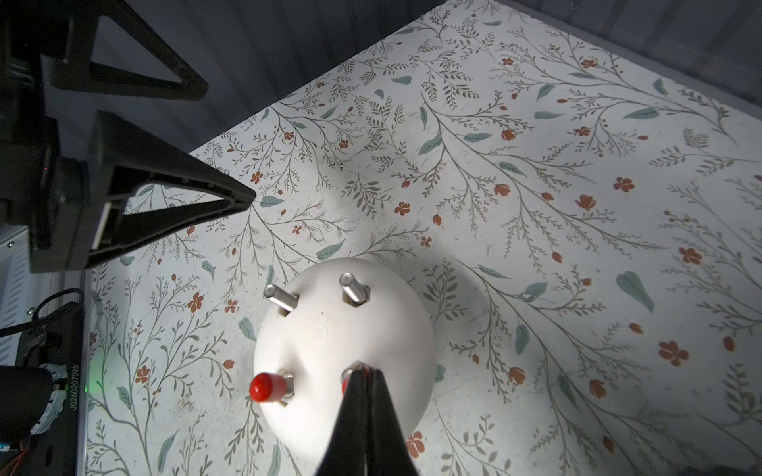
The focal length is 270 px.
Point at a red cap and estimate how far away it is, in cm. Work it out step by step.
Pixel: (268, 384)
Opposite edges: (249, 387), (286, 387)
Apparent size = 286 - 249 = 37 px
Actual size ~ 1.5 cm
Depth = focal length * actual size / apparent size = 270 * 1.5 / 37 = 10.9 cm
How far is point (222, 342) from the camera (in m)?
0.267
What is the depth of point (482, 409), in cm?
20.3
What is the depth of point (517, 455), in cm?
18.7
